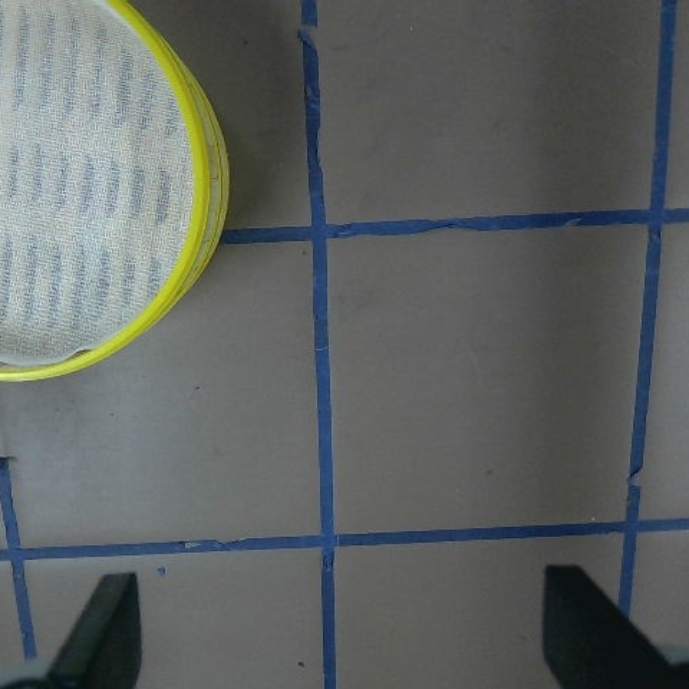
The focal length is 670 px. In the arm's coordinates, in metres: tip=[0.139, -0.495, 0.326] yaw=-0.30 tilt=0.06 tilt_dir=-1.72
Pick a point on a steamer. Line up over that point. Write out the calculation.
Steamer: at (201, 185)
Spot straight below the gripper: (303, 354)
Gap right in the picture ≈ -0.053 m
Gap up in the picture ≈ 0.111 m
Picture right, in the arm's axes = (cos(yaw), sin(yaw)) = (cos(-0.30), sin(-0.30)) = (0.955, -0.296)
Picture up, in the arm's axes = (-sin(yaw), cos(yaw)) = (0.296, 0.955)
Move = gap right × picture right + gap up × picture up = -0.053 × (0.955, -0.296) + 0.111 × (0.296, 0.955) = (-0.018, 0.122) m
New position = tip + move = (0.139, -0.495) + (-0.018, 0.122) = (0.121, -0.373) m
Distance to move = √((-0.018)² + 0.122²) = 0.123 m
Lined up to begin with (within 0.02 m)? 0.123 ≥ 0.02, so no
